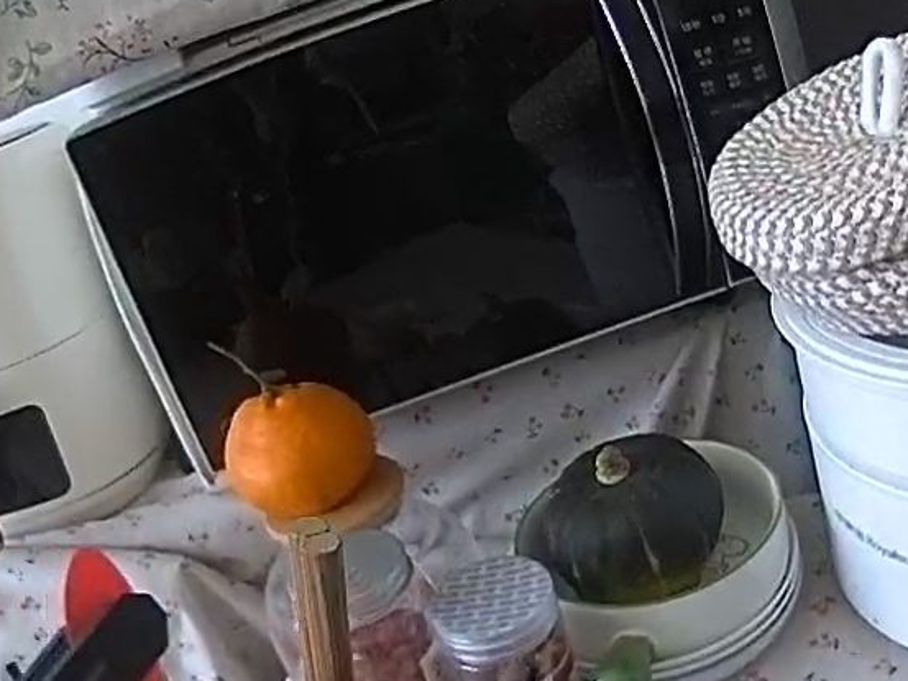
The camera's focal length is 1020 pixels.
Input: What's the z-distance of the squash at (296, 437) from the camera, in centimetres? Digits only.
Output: 53.0
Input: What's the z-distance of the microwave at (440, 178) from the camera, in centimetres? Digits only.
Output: 59.8
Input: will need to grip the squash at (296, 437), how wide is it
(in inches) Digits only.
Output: 3.2
